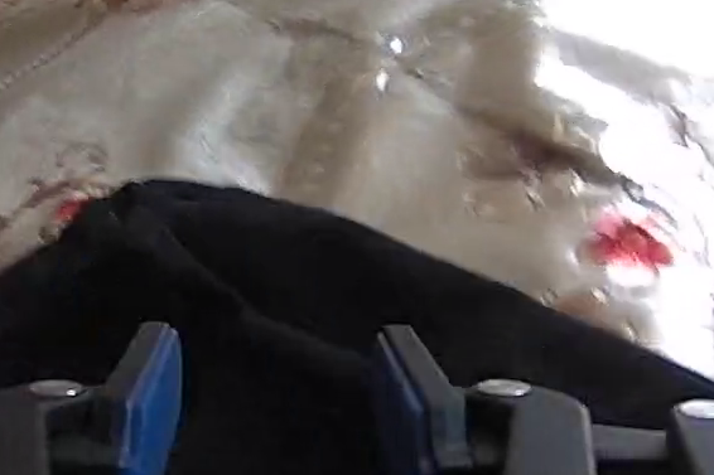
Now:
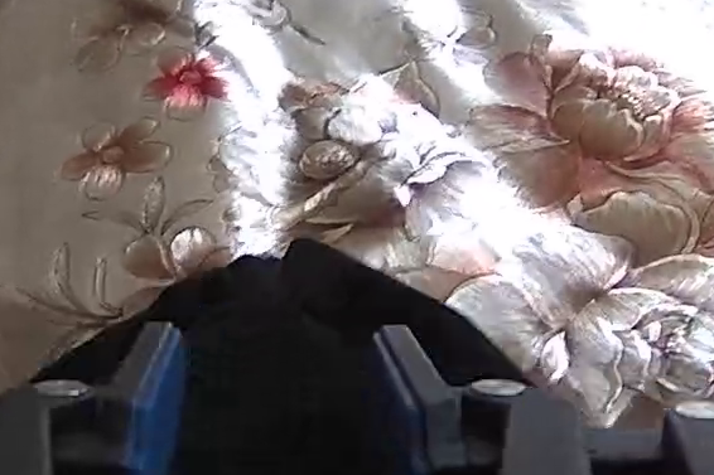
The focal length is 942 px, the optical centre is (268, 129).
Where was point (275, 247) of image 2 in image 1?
out of view
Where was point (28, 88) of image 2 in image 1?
[419, 240]
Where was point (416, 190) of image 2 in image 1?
out of view
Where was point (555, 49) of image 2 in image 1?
out of view
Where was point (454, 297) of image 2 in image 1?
out of view
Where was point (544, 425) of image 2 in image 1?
on the gripper
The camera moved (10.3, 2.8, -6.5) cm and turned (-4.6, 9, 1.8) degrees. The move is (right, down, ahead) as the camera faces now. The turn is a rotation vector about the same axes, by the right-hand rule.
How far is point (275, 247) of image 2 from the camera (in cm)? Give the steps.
Same point in image 1: out of view, so can't triangulate
Depth ≈ 31.4 cm
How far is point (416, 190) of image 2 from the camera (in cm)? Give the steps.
Same point in image 1: out of view, so can't triangulate
Depth ≈ 33.6 cm
